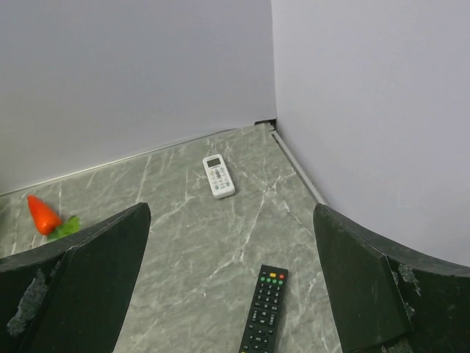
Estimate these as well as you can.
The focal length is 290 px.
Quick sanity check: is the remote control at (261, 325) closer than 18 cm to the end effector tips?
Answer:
no
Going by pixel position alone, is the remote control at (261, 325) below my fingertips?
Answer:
yes
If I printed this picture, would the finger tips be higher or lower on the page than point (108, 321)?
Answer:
higher
